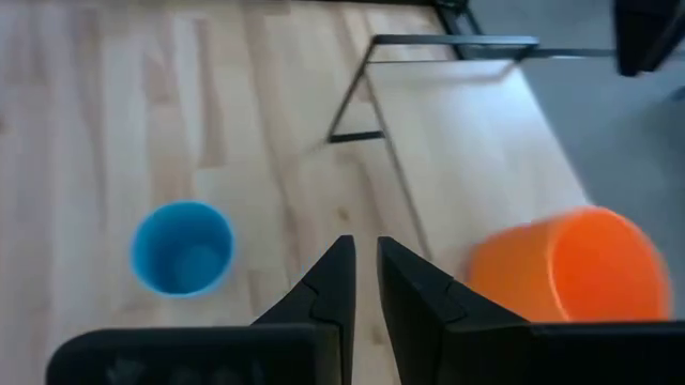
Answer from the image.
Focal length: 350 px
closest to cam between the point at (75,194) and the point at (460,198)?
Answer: point at (460,198)
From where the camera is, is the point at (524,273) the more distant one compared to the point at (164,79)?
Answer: Nope.
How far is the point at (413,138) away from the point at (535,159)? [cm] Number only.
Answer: 13.7
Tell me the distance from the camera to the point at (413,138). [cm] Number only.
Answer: 32.5
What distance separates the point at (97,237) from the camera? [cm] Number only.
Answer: 35.6
